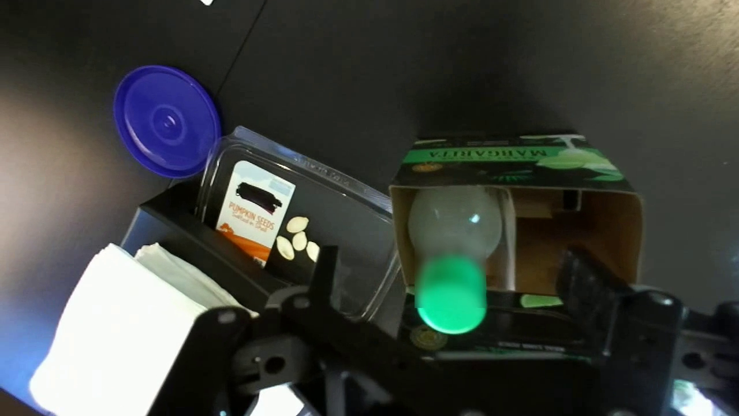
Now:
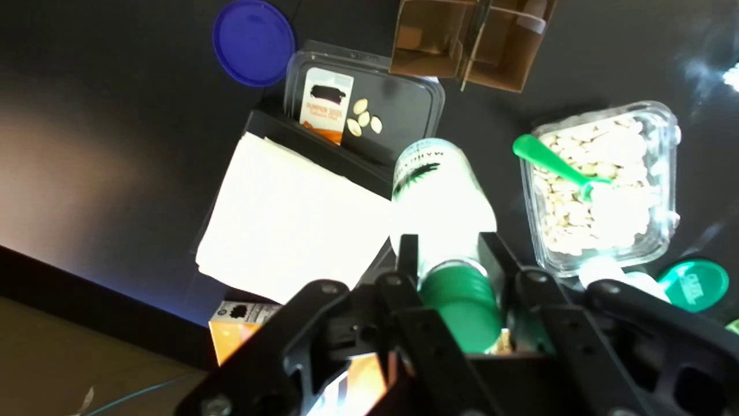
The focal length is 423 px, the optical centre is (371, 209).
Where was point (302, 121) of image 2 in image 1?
[221, 223]
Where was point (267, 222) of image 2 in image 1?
[122, 367]
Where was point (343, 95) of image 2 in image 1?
[278, 203]
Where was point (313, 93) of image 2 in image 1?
[239, 192]
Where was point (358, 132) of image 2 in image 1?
[289, 254]
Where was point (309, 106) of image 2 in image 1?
[232, 206]
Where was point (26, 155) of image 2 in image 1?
out of view
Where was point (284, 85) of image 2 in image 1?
[201, 176]
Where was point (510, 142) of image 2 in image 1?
hidden
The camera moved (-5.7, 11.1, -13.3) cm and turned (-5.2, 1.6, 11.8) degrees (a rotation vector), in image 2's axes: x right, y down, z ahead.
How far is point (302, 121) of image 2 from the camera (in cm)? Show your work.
In image 1: (221, 223)
Lens distortion: small
Corrected for the turn = (221, 223) rotated by (5.2, -1.6, -11.8) degrees = (210, 217)
Parallax in y = 217 − 121 = 96 px
Pixels from centre = 217 − 209 = 8 px
Depth = (focal length × move down − pixels from centre × move ahead) ÷ parallax = (423 × 11.1 − 8 × (-13.3)) ÷ 96 = (4695.3 − (-106.4)) ÷ 96 = 4801.7 ÷ 96 = 50.0 cm
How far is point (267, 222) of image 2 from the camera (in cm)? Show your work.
In image 1: (122, 367)
Lens distortion: small
Corrected for the turn = (122, 367) rotated by (5.2, -1.6, -11.8) degrees = (148, 374)
Parallax in y = 374 − 222 = 152 px
Pixels from centre = 374 − 209 = 165 px
Depth = (focal length × move down − pixels from centre × move ahead) ÷ parallax = (423 × 11.1 − 165 × (-13.3)) ÷ 152 = (4695.3 − (-2194.5)) ÷ 152 = 6889.8 ÷ 152 = 45.3 cm
